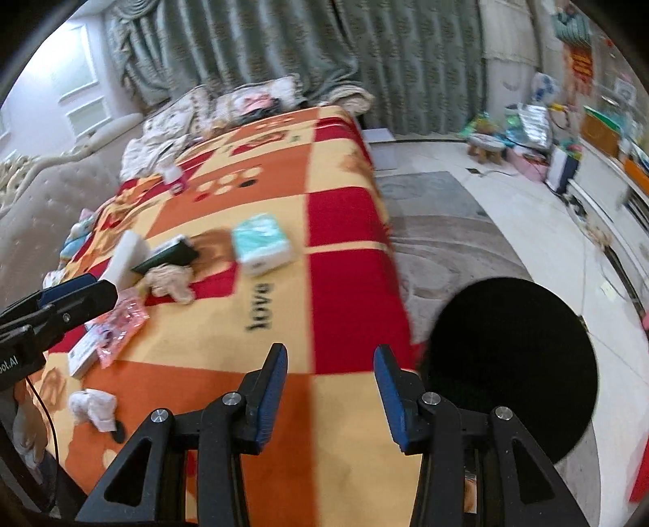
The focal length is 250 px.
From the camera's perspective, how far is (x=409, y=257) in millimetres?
889

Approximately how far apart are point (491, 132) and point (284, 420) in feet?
6.99

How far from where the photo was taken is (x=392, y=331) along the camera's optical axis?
19.6 cm

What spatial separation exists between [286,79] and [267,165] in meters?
1.32

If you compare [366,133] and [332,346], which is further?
[366,133]

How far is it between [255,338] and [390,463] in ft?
0.49

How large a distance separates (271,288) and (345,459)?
171mm

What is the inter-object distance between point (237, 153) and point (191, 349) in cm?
58.6

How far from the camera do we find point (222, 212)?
374mm

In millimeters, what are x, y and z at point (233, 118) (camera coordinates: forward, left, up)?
(1268, 600, 1094)

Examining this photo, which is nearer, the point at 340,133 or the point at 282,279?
the point at 282,279

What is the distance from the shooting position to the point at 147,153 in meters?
1.24

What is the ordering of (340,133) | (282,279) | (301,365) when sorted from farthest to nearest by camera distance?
1. (340,133)
2. (282,279)
3. (301,365)

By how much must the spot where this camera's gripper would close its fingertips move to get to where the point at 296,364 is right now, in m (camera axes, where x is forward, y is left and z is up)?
(0.061, 0.025, -0.024)

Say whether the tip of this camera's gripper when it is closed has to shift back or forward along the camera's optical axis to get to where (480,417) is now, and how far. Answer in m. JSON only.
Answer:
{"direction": "back", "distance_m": 0.066}

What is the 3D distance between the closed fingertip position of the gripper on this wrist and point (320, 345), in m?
0.07

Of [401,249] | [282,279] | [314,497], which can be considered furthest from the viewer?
[401,249]

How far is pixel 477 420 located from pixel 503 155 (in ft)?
6.57

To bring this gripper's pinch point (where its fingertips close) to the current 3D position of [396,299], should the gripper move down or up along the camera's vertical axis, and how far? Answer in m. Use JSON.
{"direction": "up", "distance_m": 0.026}

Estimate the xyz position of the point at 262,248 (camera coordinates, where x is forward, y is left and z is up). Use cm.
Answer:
(24.7, 6.5, 4.0)

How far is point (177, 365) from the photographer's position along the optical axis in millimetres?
208

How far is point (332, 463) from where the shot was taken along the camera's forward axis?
0.14 m

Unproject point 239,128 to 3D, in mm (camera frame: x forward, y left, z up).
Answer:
(873, 374, 687)

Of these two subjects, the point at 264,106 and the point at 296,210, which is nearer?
the point at 296,210

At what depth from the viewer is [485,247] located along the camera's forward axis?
2.796 ft

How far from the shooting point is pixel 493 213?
97.4 centimetres

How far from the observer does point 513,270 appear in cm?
75.6
